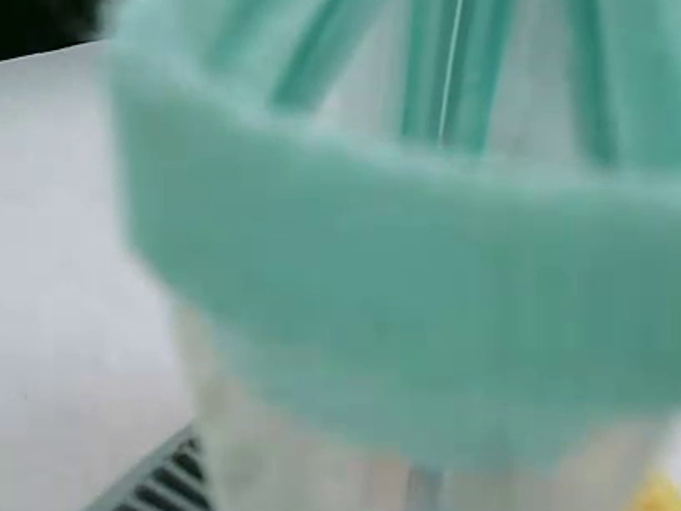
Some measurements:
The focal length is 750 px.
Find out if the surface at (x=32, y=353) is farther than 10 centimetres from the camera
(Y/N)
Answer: Y
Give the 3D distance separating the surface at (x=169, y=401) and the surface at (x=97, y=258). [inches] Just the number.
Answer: 3.2
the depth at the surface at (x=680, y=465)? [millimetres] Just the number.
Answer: 224
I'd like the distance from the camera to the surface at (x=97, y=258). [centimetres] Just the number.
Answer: 31.7
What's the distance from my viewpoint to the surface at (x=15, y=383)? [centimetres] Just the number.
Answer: 27.5
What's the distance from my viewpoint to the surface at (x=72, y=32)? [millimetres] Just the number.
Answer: 601
